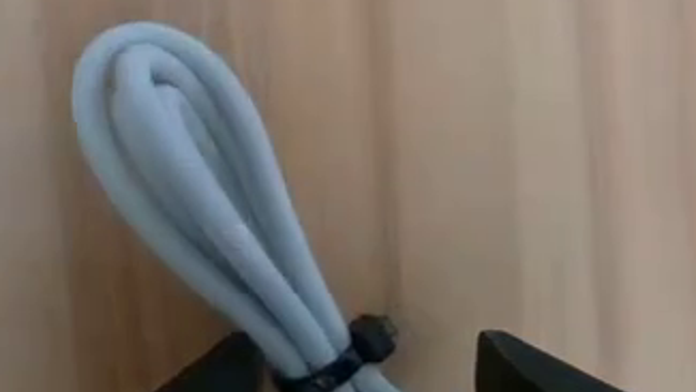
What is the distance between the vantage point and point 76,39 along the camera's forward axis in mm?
101

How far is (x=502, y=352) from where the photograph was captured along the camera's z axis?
3.77 inches

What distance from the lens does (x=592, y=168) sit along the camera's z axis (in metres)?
0.128

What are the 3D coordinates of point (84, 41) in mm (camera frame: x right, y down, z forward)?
(-39, -23, 102)

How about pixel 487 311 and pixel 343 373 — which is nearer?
pixel 343 373

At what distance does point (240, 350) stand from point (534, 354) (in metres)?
0.040

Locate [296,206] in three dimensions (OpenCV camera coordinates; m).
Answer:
(-0.009, 0.002, 0.114)

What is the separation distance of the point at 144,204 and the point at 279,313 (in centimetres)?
2.4

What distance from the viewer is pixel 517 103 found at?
124 millimetres

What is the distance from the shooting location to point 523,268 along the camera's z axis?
0.411 ft

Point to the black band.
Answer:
[326,375]

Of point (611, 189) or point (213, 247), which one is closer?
point (213, 247)

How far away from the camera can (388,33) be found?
11.8cm

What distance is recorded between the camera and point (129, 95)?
0.092 metres

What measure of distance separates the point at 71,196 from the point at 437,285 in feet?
0.204

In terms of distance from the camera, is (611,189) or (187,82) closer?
(187,82)

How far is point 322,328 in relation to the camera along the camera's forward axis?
0.327 feet

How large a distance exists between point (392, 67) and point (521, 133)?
0.086 ft
